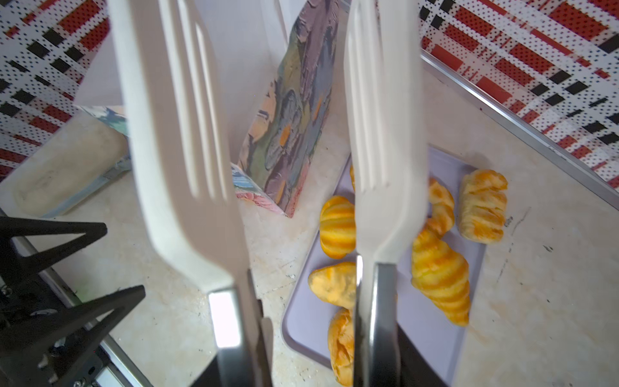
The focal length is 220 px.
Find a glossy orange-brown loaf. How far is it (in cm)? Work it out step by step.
Location: (484, 184)
Opposite edges: (480, 242), (484, 169)
Size in the image = √((484 − 480)² + (242 − 169)²) = 73 px
Real size ≈ 10.9 cm
Distance = focal length × real size ÷ size in the image = 220 × 10.9 ÷ 73 = 32.8 cm
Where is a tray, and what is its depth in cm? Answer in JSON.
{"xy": [433, 333], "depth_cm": 34.0}
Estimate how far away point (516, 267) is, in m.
0.367
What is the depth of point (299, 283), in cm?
35.5
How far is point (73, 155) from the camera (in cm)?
34.6
